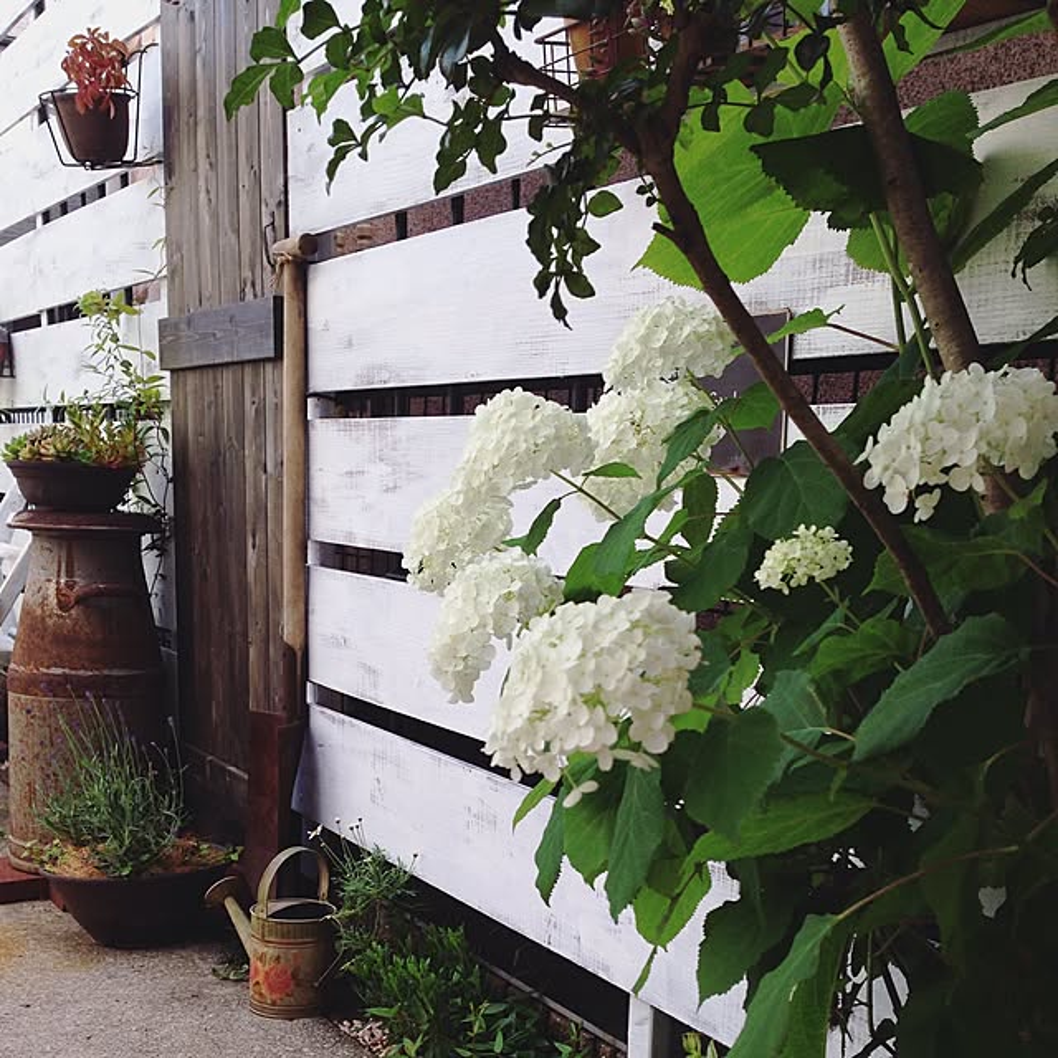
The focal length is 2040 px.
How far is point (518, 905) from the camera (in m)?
3.089
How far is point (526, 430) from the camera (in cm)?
220.2
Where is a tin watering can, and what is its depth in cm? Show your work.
Location: (283, 941)
Edges: (273, 860), (295, 1017)
Size in pixels = sqrt((295 - 273)^2 + (1017 - 860)^2) = 159 px
Physical size: about 26.4 cm
Distance from the camera = focal length * physical size / size in pixels = 2040 * 26.4 / 159 = 338.7 cm
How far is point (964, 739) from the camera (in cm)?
200.0
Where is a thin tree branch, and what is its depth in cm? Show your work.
Location: (779, 377)
Edges: (640, 134), (943, 630)
Size in pixels = sqrt((943 - 640)^2 + (630 - 134)^2) = 581 px
Physical size: about 57.8 cm
Distance from the camera = focal length * physical size / size in pixels = 2040 * 57.8 / 581 = 202.9 cm
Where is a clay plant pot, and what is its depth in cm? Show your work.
Location: (138, 905)
Edges: (61, 906), (204, 905)
Size in pixels = sqrt((204 - 61)^2 + (906 - 905)^2) = 143 px
Physical size: about 25.9 cm
Distance from the camera = focal length * physical size / size in pixels = 2040 * 25.9 / 143 = 369.5 cm
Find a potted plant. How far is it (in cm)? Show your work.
Location: (124, 840)
Edges: (83, 713), (157, 943)
Size in pixels = sqrt((157 - 83)^2 + (943 - 713)^2) = 242 px
Physical size: about 44.5 cm
Distance from the camera = focal length * physical size / size in pixels = 2040 * 44.5 / 242 = 375.1 cm
